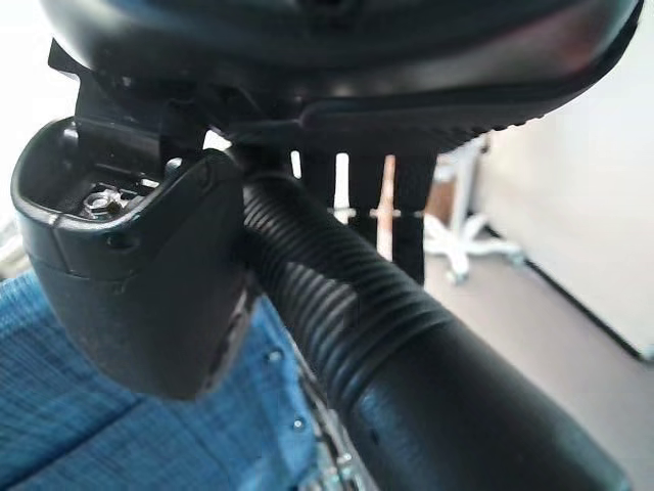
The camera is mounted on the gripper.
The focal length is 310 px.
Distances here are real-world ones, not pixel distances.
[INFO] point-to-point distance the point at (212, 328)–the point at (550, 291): 111.3 centimeters
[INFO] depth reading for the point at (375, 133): 7.1 centimeters
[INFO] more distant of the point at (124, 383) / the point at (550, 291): the point at (550, 291)
